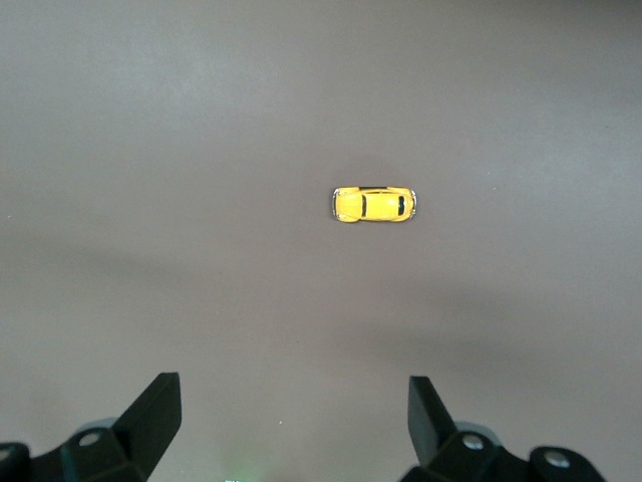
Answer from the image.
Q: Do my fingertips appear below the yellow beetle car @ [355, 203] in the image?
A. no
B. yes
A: B
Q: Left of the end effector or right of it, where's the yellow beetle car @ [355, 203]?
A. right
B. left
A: A
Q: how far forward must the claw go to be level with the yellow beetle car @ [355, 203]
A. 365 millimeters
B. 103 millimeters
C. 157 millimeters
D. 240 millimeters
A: A
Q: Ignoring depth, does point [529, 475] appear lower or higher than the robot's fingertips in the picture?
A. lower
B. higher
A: A
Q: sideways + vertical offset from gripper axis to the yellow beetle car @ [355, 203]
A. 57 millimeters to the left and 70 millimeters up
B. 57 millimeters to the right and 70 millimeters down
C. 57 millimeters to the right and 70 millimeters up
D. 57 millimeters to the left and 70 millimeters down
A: C
